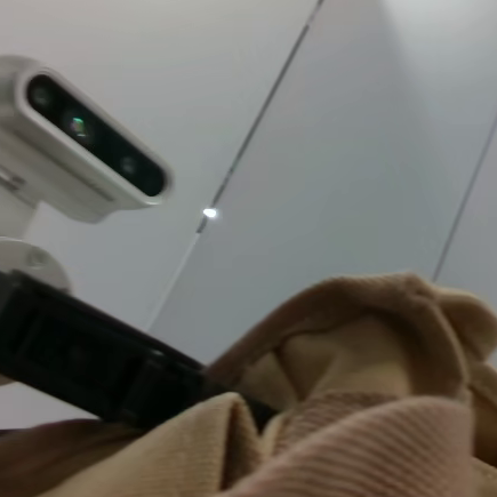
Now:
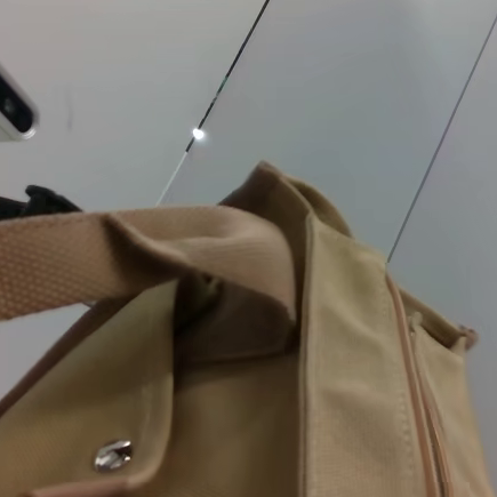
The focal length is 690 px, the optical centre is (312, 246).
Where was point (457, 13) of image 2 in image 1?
[466, 99]
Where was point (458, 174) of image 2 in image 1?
[475, 261]
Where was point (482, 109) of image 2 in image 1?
[496, 194]
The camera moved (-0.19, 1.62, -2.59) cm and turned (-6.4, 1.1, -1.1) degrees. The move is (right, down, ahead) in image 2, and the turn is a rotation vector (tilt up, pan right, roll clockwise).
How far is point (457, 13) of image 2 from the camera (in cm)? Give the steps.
Match in image 1: (466, 99)
Lens distortion: small
Without the rotation = (466, 99) rotated by (6.4, -1.1, 1.1) degrees = (460, 20)
Disparity in y = 20 − 13 = 7 px, too small to triangulate
Estimated depth ≈ 82.6 cm
